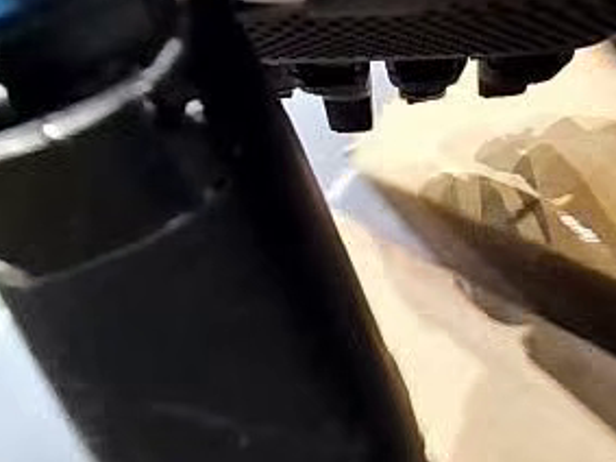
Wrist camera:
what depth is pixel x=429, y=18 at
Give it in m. 0.063
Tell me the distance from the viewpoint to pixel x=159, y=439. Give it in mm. 55
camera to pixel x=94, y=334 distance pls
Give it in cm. 5.1
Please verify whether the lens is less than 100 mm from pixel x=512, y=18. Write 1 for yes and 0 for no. 1
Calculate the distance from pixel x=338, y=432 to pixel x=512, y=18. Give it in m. 0.043
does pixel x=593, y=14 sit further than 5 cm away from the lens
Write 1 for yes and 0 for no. 1
